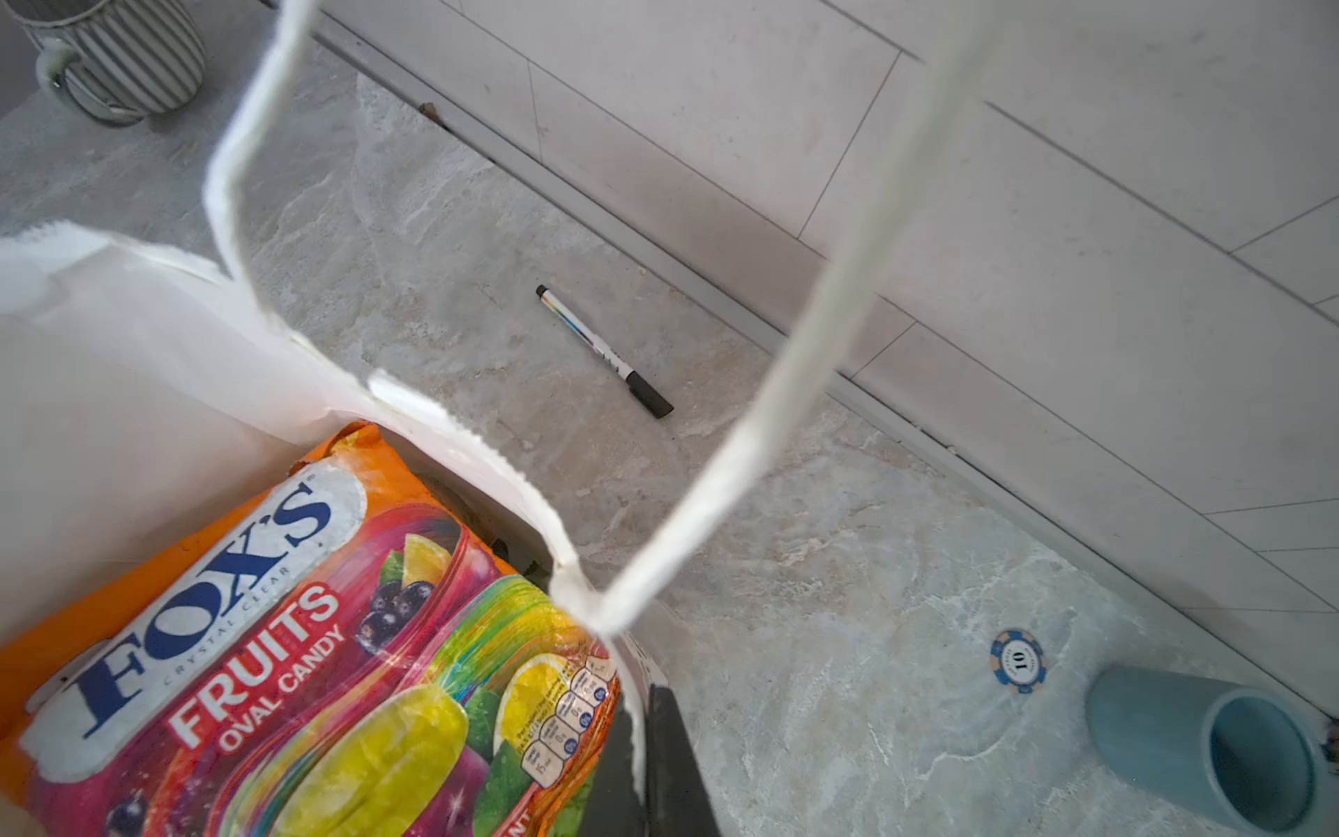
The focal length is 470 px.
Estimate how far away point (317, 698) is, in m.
0.147
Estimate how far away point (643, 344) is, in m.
0.380
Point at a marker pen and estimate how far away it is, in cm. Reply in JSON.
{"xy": [604, 350], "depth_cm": 36.6}
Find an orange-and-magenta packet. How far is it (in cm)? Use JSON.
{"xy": [291, 653], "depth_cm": 14.9}
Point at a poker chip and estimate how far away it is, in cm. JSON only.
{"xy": [1019, 660], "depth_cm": 34.2}
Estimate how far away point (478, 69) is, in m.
0.390
